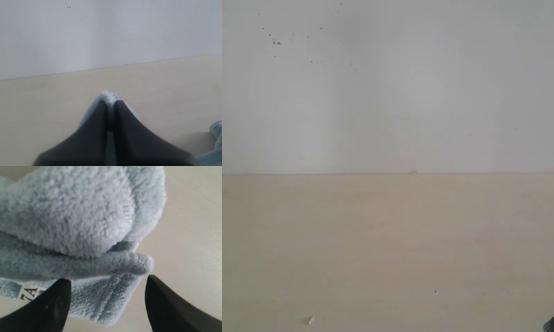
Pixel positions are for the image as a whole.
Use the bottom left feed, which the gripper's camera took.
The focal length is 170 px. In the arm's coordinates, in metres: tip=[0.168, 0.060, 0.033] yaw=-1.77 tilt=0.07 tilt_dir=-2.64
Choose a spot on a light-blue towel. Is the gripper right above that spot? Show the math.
Light-blue towel: at (80, 217)
Going straight down, the gripper lands at: (108, 267)
Offset right in the image ≈ -0.016 m
Offset up in the image ≈ 0.055 m
Image right, in the arm's axes = (cos(yaw), sin(yaw)) = (cos(-1.77), sin(-1.77)) = (-0.198, -0.980)
Image up, in the arm's axes = (-sin(yaw), cos(yaw)) = (0.980, -0.198)
Move = offset right * image right + offset up * image up = -0.016 * (-0.198, -0.980) + 0.055 * (0.980, -0.198) = (0.057, 0.005) m
Target = tip + move = (0.168, 0.060) + (0.057, 0.005) = (0.225, 0.065) m
Length of the move = sqrt(0.057^2 + 0.005^2) = 0.057 m
Lined up (within 0.02 m)? 0.057 >= 0.02, so no
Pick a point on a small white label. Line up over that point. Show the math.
Small white label: at (27, 293)
Going straight down, the gripper lands at: (108, 267)
Offset right in the image ≈ -0.067 m
Offset up in the image ≈ -0.022 m
Image right, in the arm's axes = (cos(yaw), sin(yaw)) = (cos(-1.77), sin(-1.77)) = (-0.198, -0.980)
Image up, in the arm's axes = (-sin(yaw), cos(yaw)) = (0.980, -0.198)
Move = offset right * image right + offset up * image up = -0.067 * (-0.198, -0.980) + (-0.022) * (0.980, -0.198) = (-0.008, 0.070) m
Target = tip + move = (0.168, 0.060) + (-0.008, 0.070) = (0.160, 0.130) m
Length of the move = sqrt((-0.008)^2 + 0.070^2) = 0.070 m
Lined up already (within 0.02 m)? 0.070 >= 0.02, so no
